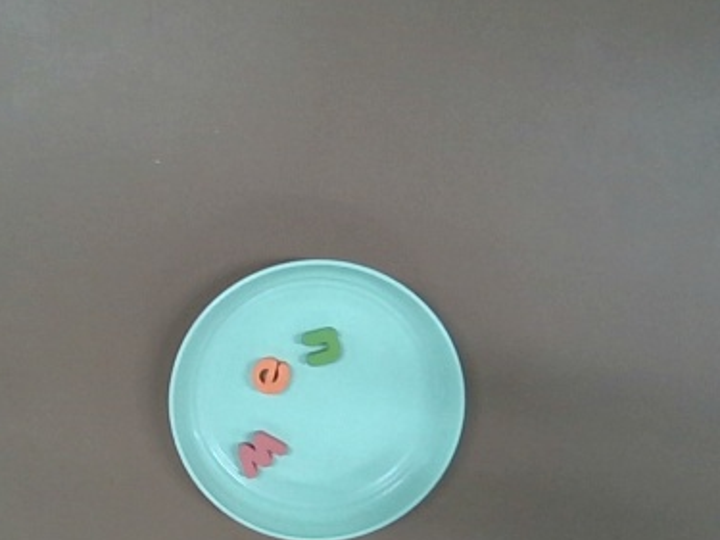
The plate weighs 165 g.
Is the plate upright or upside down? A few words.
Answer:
Upright, facing up
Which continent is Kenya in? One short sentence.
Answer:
Kenya is in Africa.
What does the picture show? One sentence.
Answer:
A pale turquoise plate holding three small colourful letter-shaped pieces sits on a plain brown surface.
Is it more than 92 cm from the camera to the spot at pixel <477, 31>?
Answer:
Nope.
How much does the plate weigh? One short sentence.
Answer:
The plate weighs 165 g.
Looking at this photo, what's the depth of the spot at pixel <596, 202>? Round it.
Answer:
I'd estimate 52 cm.
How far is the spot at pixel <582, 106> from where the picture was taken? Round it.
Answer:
51 cm or so.
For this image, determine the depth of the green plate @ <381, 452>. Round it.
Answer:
Somewhere near 52 cm.
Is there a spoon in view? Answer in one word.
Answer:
No
